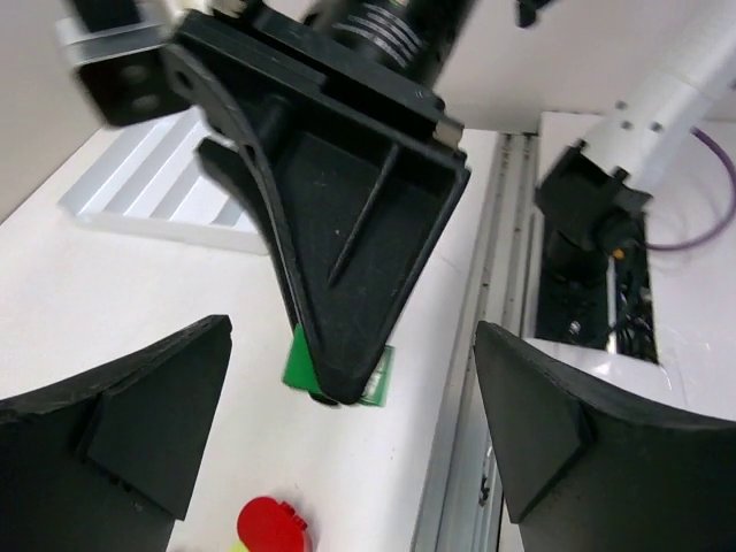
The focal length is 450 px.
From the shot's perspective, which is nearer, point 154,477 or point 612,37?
point 154,477

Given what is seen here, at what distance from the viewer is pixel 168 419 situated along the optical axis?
106mm

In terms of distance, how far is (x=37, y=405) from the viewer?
0.075m

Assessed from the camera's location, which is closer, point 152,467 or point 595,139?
point 152,467

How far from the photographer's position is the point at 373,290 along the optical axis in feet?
0.461

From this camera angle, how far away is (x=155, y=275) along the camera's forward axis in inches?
22.68

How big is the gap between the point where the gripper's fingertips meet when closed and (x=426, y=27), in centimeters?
12.1

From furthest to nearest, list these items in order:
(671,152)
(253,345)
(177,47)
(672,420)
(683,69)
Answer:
(253,345) → (671,152) → (683,69) → (177,47) → (672,420)

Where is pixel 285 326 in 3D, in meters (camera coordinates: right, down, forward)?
(-0.092, 0.051, 0.507)

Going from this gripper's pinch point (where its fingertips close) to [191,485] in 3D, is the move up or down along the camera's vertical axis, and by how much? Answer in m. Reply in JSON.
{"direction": "down", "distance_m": 0.039}

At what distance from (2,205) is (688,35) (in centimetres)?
86.5

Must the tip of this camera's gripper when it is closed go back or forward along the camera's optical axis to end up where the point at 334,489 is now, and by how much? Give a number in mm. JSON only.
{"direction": "forward", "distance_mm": 247}

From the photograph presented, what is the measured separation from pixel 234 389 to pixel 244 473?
0.286ft

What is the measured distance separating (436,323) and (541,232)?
18.4 cm

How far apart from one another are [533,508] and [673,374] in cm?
41.5

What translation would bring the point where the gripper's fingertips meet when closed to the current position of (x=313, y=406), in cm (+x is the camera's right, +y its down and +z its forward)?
(-4.8, 10.8, 29.6)

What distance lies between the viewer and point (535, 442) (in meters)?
0.096

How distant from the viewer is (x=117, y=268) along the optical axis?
591mm

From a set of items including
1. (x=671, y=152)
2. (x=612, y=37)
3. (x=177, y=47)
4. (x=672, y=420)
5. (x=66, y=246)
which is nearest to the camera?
(x=672, y=420)

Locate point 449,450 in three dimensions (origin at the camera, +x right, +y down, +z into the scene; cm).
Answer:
(7.4, 15.5, 41.1)

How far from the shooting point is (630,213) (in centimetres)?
38.8

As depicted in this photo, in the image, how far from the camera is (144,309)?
544mm

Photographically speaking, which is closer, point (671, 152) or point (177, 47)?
point (177, 47)

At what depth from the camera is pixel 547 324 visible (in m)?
0.462

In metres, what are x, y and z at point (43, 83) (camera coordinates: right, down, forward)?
(-0.508, -0.308, 0.698)

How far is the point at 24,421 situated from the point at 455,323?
44.5cm

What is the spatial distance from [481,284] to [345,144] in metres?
0.402
